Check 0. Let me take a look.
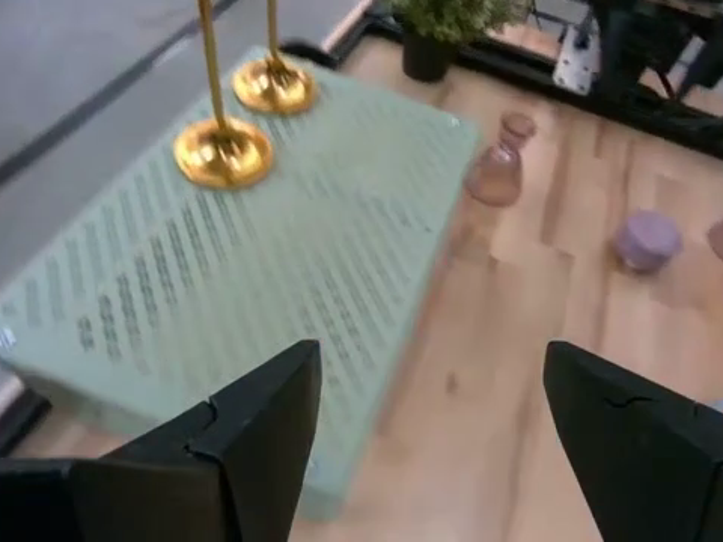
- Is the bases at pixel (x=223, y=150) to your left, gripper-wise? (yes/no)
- Yes
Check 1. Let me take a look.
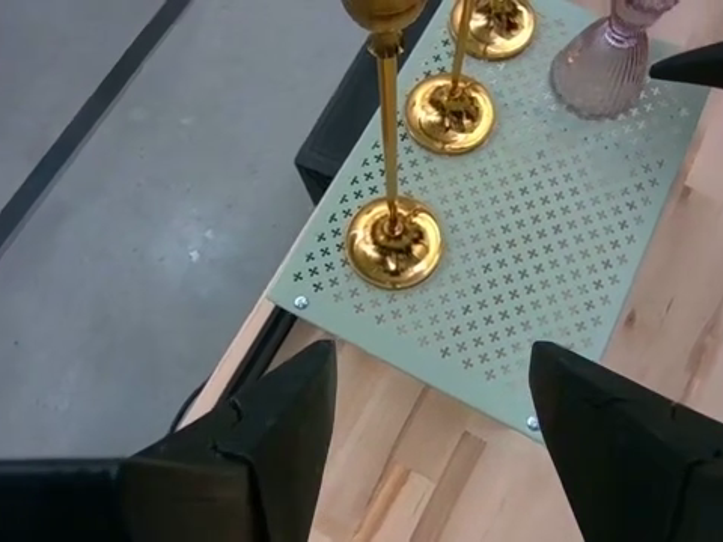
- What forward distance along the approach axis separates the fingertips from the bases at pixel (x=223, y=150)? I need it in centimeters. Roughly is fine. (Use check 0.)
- 25 centimetres
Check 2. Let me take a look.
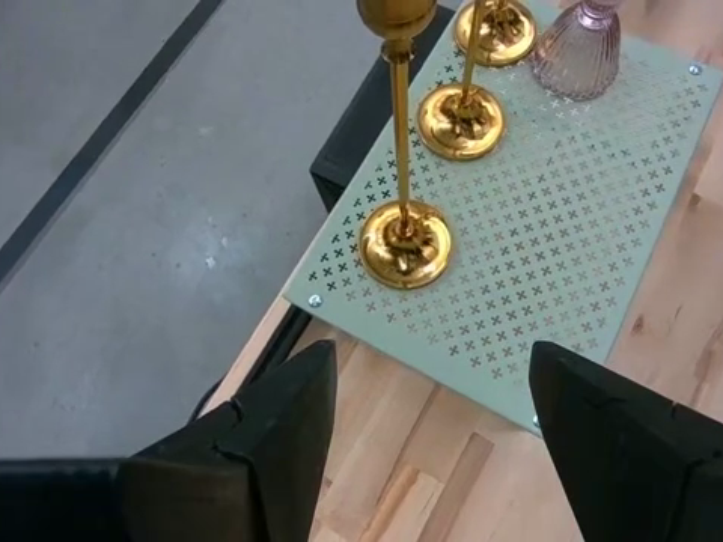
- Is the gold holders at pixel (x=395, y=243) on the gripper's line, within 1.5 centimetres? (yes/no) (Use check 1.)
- No
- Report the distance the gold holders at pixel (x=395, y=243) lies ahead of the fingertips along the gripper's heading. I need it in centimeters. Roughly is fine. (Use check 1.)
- 22 centimetres
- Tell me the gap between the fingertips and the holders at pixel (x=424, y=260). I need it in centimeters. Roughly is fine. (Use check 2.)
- 23 centimetres
